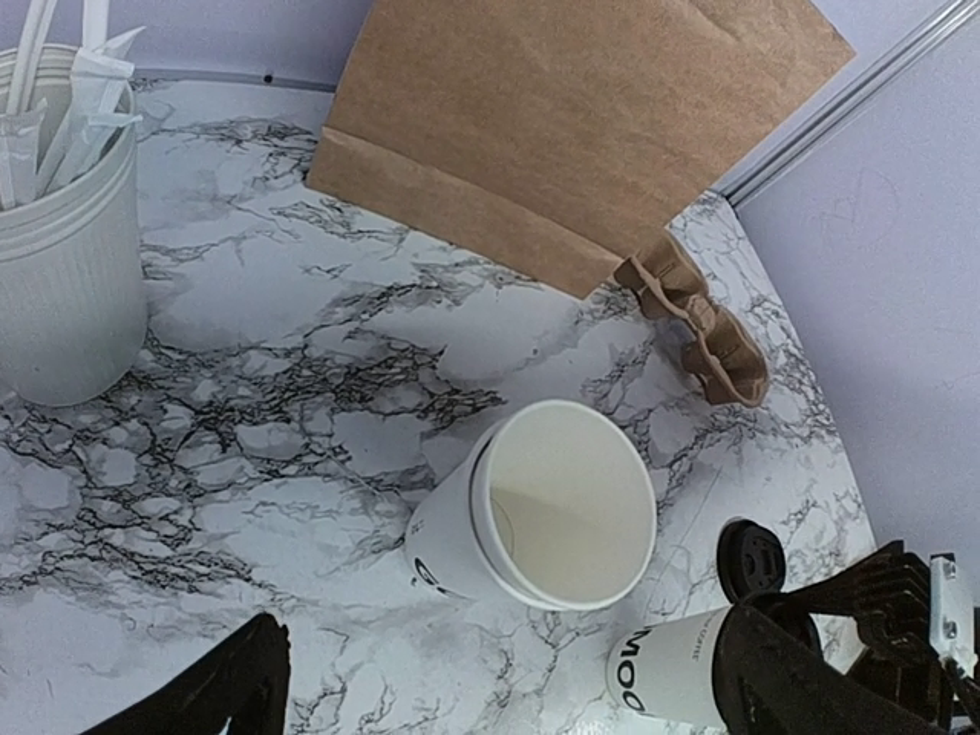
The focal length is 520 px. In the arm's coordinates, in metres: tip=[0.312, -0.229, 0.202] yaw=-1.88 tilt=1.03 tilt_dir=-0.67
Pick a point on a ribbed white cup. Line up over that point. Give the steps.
Ribbed white cup: pixel (72, 297)
Where the gripper would land: (321, 632)
Gap right in the image: about -0.144 m
Gap up in the image: about 0.109 m
Image right, in the arm's axes = (cos(yaw), sin(yaw)) = (cos(-1.88), sin(-1.88)) = (-0.304, -0.953)
Image up, in the arm's axes = (-sin(yaw), cos(yaw)) = (0.953, -0.304)
Move = gap right * image right + gap up * image up = -0.144 * (-0.304, -0.953) + 0.109 * (0.953, -0.304) = (0.148, 0.104) m
New position = tip + move = (0.312, -0.229) + (0.148, 0.104) = (0.460, -0.125) m
Length of the move = sqrt(0.148^2 + 0.104^2) = 0.181 m
Lined up before the move (within 0.02 m)? 0.181 >= 0.02, so no
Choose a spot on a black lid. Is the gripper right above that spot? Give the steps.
Black lid: pixel (751, 550)
Where the gripper would land: (321, 632)
Gap right in the image: about 0.355 m
Gap up in the image: about 0.061 m
Image right, in the arm's axes = (cos(yaw), sin(yaw)) = (cos(-1.88), sin(-1.88)) = (-0.304, -0.953)
Image up, in the arm's axes = (-sin(yaw), cos(yaw)) = (0.953, -0.304)
Move = gap right * image right + gap up * image up = 0.355 * (-0.304, -0.953) + 0.061 * (0.953, -0.304) = (-0.050, -0.357) m
New position = tip + move = (0.312, -0.229) + (-0.050, -0.357) = (0.262, -0.586) m
Length of the move = sqrt((-0.050)^2 + (-0.357)^2) = 0.360 m
Lined up (within 0.02 m)? 0.360 >= 0.02, so no
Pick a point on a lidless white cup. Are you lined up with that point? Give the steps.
Lidless white cup: pixel (548, 513)
Where the gripper would land: (321, 632)
Gap right in the image: about 0.105 m
Gap up in the image: about 0.068 m
Image right, in the arm's axes = (cos(yaw), sin(yaw)) = (cos(-1.88), sin(-1.88)) = (-0.304, -0.953)
Image up, in the arm's axes = (-sin(yaw), cos(yaw)) = (0.953, -0.304)
Move = gap right * image right + gap up * image up = 0.105 * (-0.304, -0.953) + 0.068 * (0.953, -0.304) = (0.033, -0.121) m
New position = tip + move = (0.312, -0.229) + (0.033, -0.121) = (0.345, -0.350) m
Length of the move = sqrt(0.033^2 + (-0.121)^2) = 0.125 m
Lined up (within 0.02 m)? 0.125 >= 0.02, so no
